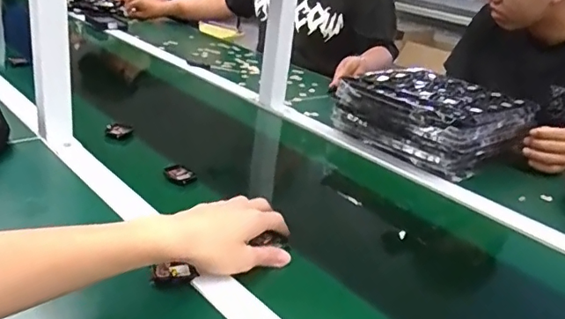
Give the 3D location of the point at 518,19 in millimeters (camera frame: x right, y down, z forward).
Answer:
(486, -287, 1071)

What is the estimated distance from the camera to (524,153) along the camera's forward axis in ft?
3.02

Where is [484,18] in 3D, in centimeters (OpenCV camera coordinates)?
(49.8, -34.6, 128.5)

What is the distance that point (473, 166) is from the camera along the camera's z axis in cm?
87.7

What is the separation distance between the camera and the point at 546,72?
1.15m

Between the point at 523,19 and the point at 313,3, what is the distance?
0.59 metres

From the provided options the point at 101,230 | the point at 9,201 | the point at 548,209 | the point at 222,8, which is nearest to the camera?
the point at 101,230

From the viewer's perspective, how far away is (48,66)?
0.75m

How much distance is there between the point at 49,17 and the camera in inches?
27.60

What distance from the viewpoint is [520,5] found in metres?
1.04

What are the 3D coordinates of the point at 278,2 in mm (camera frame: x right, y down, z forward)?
(-7, -292, 967)

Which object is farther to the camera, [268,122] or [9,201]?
[268,122]

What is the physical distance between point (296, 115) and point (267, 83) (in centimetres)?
8.9

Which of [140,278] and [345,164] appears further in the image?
[345,164]

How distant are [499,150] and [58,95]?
0.73 m

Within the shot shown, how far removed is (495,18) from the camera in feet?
3.63

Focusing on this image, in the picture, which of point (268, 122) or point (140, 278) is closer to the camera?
point (140, 278)

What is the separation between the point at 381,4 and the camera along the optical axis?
4.650ft

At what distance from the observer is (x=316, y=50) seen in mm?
1524

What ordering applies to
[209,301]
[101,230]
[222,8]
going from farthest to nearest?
[222,8] > [209,301] > [101,230]

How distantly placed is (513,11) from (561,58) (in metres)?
0.17

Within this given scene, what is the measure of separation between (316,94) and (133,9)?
2.941 feet

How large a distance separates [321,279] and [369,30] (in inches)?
39.64
